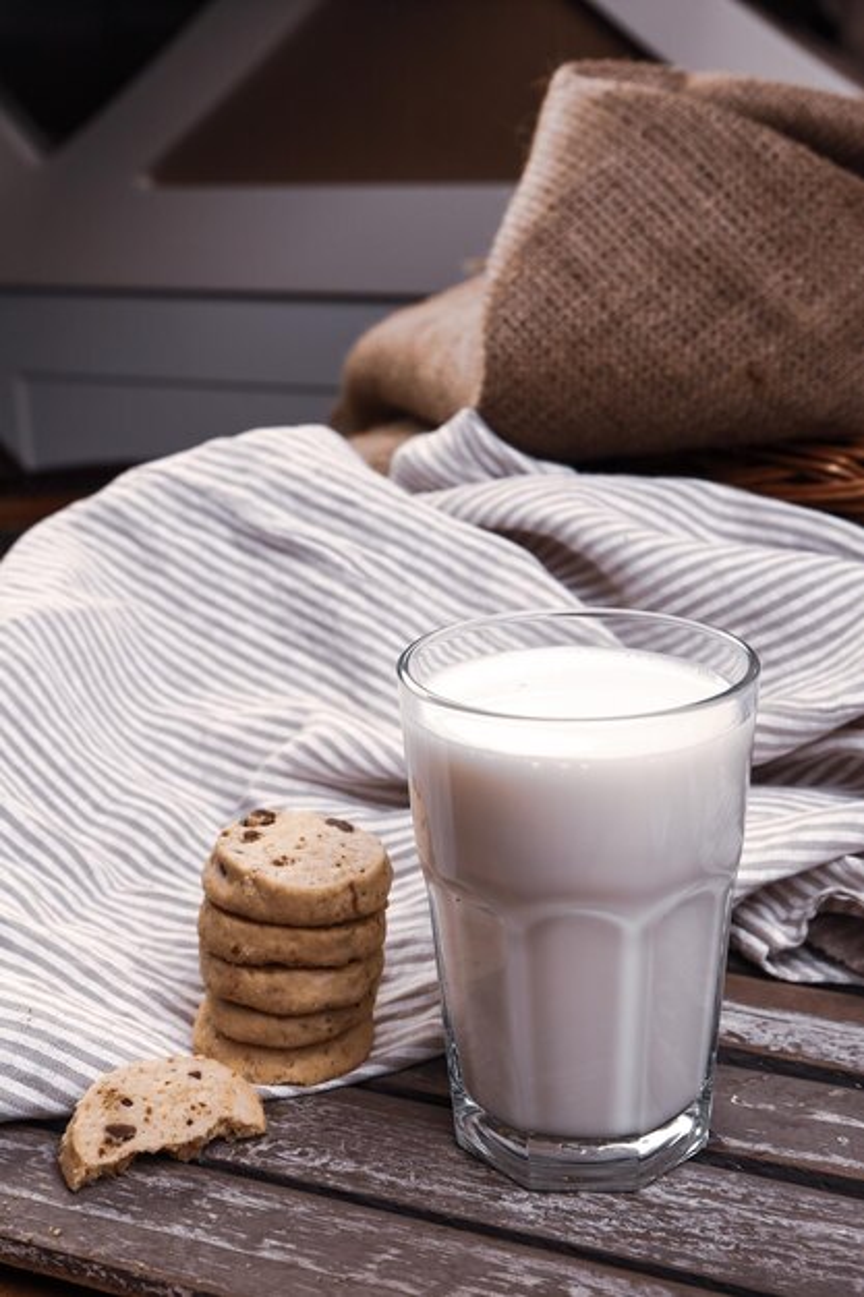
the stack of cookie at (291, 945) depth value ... 65.2 centimeters.
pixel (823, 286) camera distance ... 83.7 centimeters.
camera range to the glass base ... 63.3 centimeters.
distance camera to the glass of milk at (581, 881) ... 61.6 centimeters.
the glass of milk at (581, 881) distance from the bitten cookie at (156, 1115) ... 12.2 centimeters.
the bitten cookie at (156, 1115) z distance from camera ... 63.8 centimeters.
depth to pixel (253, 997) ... 65.8 centimeters.
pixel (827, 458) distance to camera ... 85.9 centimeters.
